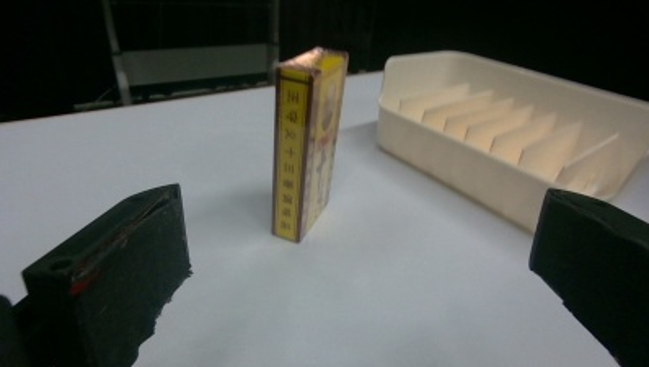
(1) Estimate depth: the yellow box at pixel (x=309, y=142). A rough figure will do. Write numbers in words.
Solution: Two hundred thirteen millimetres
(2) Measure the straight-line distance from the surface at (x=390, y=221) to the yellow box at pixel (x=309, y=142). A rough figure will do. Write numbers in words.
Solution: One hundred ten millimetres
(3) Please identify which of the surface at (x=170, y=36) and the surface at (x=220, y=245) is nearest the camera.
Solution: The surface at (x=220, y=245)
(4) The surface at (x=390, y=221) is how far from the camera? A rough figure will do. Write numbers in words.
Solution: Two hundred eighty-five millimetres
(5) Which one is closer up, the surface at (x=39, y=253) or the surface at (x=323, y=20)?
Solution: The surface at (x=39, y=253)
(6) how far apart the surface at (x=307, y=309) and the surface at (x=623, y=258)
A rough figure will do. Write numbers in words.
Solution: One hundred sixty-six millimetres
(7) What's the distance from my viewpoint to the surface at (x=623, y=258)? A rough figure will do. Write numbers in words.
Solution: Sixty-six millimetres
(8) For this image, determine the depth of the surface at (x=307, y=309). A rough figure will do. Write numbers in words.
Solution: Two hundred seven millimetres
